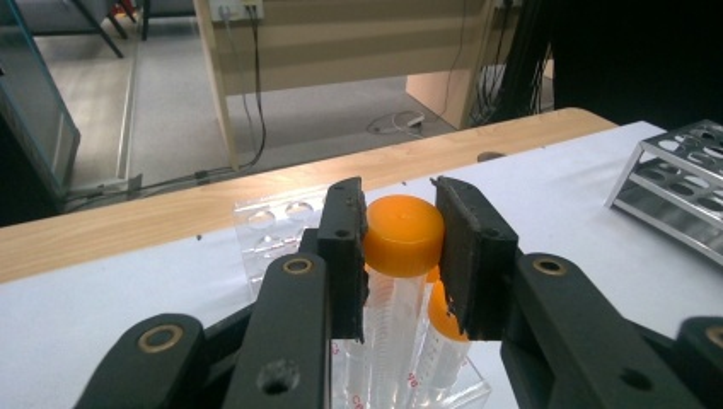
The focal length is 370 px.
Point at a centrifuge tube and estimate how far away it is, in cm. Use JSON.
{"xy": [445, 346], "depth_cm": 11.3}
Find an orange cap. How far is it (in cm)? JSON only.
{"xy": [404, 234], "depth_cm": 9.7}
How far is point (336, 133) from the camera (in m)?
1.856
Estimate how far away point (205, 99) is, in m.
2.130
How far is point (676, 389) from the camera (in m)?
0.046
